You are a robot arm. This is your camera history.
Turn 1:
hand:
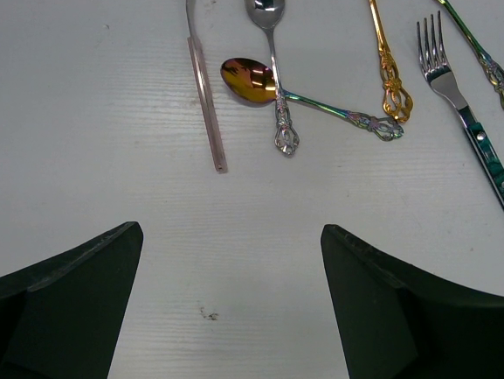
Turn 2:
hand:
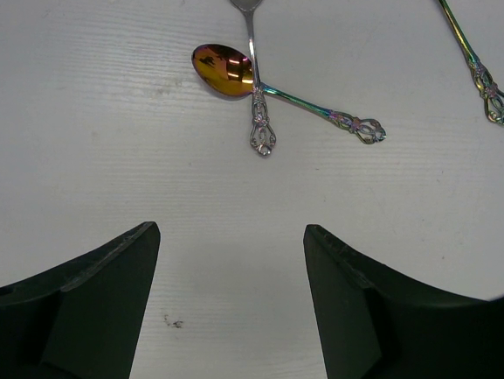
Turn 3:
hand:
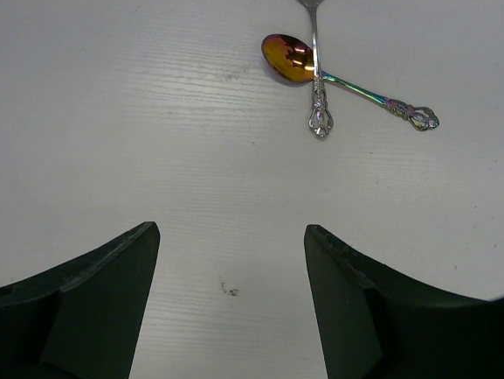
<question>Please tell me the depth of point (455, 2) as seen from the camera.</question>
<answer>29.3 centimetres.</answer>
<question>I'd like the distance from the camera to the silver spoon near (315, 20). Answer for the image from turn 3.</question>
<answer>28.9 centimetres.</answer>
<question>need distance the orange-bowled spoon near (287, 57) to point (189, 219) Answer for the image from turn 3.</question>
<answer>15.5 centimetres.</answer>
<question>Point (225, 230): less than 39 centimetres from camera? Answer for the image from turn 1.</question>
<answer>Yes.</answer>
